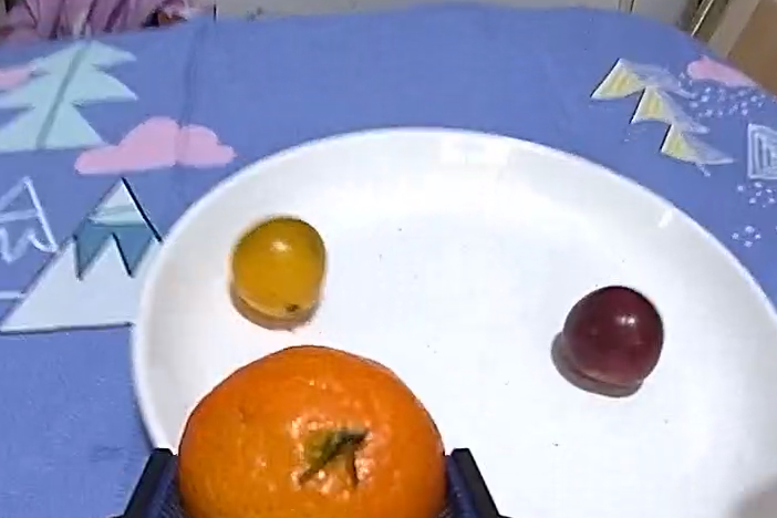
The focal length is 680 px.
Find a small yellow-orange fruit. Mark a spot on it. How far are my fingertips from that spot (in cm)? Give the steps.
Where the fingertips would meet: pixel (307, 478), depth ≈ 13.1 cm
Small yellow-orange fruit: pixel (279, 267), depth ≈ 24.8 cm
Forward = object depth − fingertip depth = 24.8 − 13.1 = 11.7 cm
Right of the fingertips ≈ -1.0 cm
Down from the fingertips ≈ -4.7 cm
Straight-line distance = √(forward² + right² + down²) = √(11.7² + (-1.0)² + (-4.7)²) = 12.6 cm
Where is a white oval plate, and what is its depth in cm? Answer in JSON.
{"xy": [705, 456], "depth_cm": 22.2}
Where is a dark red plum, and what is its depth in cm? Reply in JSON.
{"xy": [612, 335], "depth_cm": 23.0}
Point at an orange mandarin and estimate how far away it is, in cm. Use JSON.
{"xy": [312, 474], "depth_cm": 9.8}
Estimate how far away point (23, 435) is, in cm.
23.2
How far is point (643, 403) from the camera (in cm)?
24.4
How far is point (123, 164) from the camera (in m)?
0.354
